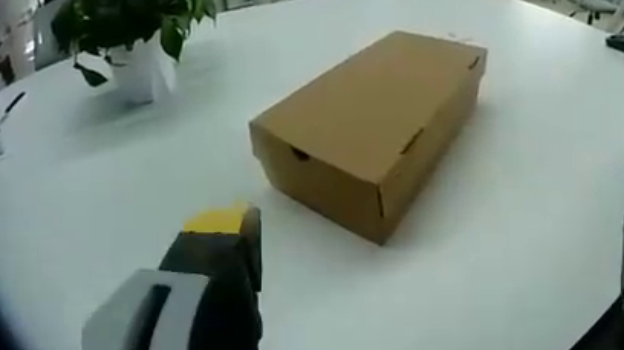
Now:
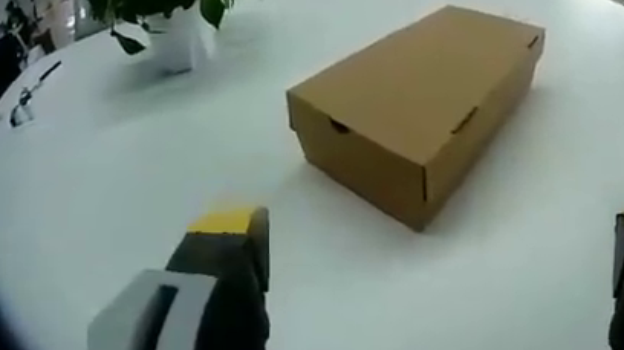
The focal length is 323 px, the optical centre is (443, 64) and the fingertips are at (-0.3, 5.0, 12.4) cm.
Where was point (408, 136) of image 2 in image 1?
[363, 158]
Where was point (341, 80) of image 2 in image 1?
[299, 109]
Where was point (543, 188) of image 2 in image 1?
[494, 199]
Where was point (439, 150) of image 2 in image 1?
[390, 170]
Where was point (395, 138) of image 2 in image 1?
[350, 160]
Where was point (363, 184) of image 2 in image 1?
[324, 204]
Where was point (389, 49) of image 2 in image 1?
[342, 77]
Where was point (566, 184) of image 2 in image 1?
[516, 194]
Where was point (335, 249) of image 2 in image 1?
[305, 266]
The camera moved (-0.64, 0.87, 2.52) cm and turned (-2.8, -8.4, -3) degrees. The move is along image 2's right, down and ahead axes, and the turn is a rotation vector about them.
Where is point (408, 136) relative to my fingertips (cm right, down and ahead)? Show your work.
Match in image 1: (363, 158)
Lens distortion: small
With the camera's turn undone = (363, 158) rotated by (2.8, 8.4, 3) degrees = (408, 136)
Parallax in x = 408 - 408 = 0 px, too small to triangulate
Estimated depth ≈ 23.0 cm
Right of the camera = (x - centre x) × depth / focal length = (408 - 443) × 23.0 / 323 = -2.5 cm
Down from the camera = (y - centre y) × depth / focal length = (136 - 64) × 23.0 / 323 = 5.1 cm
Offset = (right, down, depth) - fingertips = (-2.5, 5.1, 23.0) - (-0.3, 5.0, 12.4) = (-2.2, 0.1, 10.6) cm
Between the fingers? no
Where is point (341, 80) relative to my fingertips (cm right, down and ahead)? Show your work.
Match in image 1: (299, 109)
Lens distortion: too large to triangulate
Estimated depth ≈ 29.4 cm
Right of the camera ≈ -9.6 cm
Down from the camera ≈ 1.4 cm
Offset = (right, down, depth) - fingertips = (-9.6, 1.4, 29.4) - (-0.3, 5.0, 12.4) = (-9.3, -3.6, 17.0) cm
Between the fingers? no
